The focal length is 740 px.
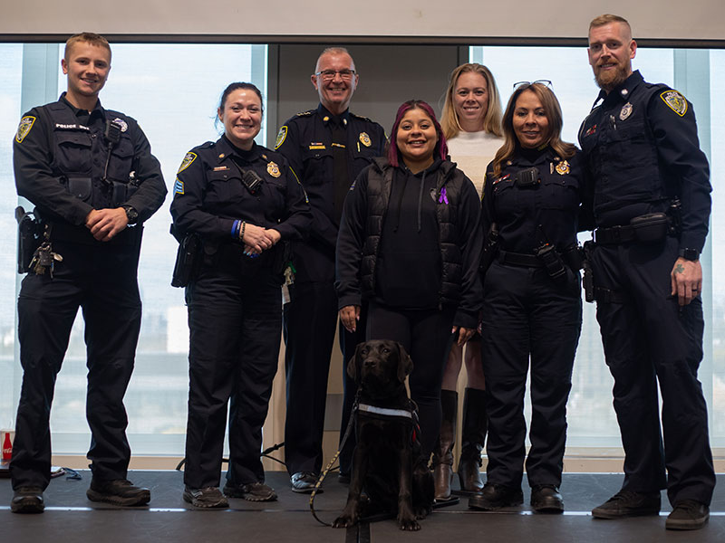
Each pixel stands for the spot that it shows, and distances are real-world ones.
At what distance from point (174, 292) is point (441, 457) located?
6.18 feet

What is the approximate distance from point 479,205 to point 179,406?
2165 mm

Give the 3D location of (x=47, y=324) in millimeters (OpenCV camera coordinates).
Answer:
(-1231, 207, 2915)

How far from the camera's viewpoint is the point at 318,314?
340 centimetres

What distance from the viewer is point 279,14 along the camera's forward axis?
3961 mm

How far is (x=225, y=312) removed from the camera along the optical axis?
3006 millimetres

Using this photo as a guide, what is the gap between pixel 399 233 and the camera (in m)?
2.96

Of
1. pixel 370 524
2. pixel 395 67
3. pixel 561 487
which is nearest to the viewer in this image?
pixel 370 524

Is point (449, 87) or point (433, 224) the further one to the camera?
point (449, 87)

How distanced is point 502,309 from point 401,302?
16.3 inches

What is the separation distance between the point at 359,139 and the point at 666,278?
5.10 ft

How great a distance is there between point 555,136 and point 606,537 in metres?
1.58

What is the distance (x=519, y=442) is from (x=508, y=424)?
0.30ft

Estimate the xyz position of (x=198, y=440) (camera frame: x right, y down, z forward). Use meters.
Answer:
(-0.66, 0.68, 2.98)

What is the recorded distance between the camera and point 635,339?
9.37ft

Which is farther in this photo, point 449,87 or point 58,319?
point 449,87

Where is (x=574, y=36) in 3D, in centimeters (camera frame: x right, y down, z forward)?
(113, -126, 393)

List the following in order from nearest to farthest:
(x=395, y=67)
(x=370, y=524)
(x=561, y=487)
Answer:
(x=370, y=524) → (x=561, y=487) → (x=395, y=67)

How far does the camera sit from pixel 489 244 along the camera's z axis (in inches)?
121

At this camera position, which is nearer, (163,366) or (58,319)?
(58,319)

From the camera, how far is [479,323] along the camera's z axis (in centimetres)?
313

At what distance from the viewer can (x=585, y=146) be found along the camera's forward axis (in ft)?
9.82

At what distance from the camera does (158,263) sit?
13.8 ft
